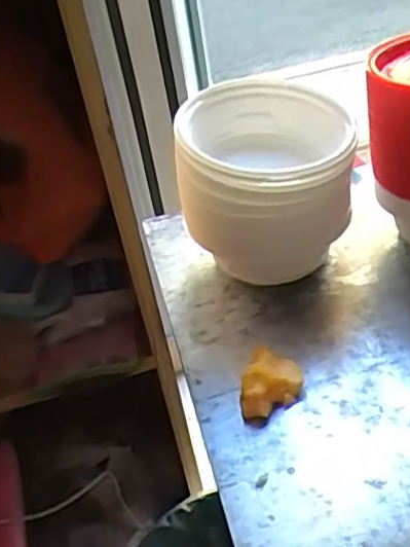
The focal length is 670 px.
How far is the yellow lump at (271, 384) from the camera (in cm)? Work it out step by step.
Edges: (262, 346), (262, 421)
Actual span ≈ 6.3 cm
Span in pixels = 421 - 346 = 75 px
Depth = focal length · actual span / span in pixels = 670 · 6.3 / 75 = 56.3 cm
